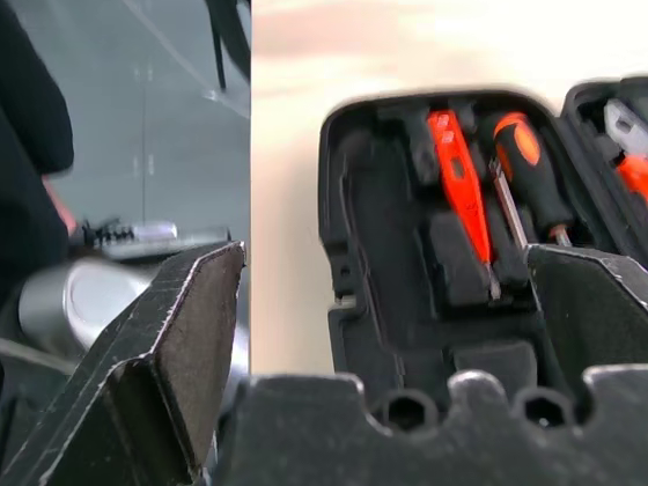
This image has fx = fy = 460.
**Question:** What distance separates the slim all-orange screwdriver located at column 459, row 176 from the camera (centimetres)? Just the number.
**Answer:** 25.0

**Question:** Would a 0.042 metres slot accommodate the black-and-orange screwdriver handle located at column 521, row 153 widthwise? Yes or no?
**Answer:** Yes.

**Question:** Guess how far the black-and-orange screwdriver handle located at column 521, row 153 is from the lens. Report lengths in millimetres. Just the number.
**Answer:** 257

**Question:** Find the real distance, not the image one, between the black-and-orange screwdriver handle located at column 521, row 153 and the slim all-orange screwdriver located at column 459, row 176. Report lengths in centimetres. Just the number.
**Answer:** 3.9

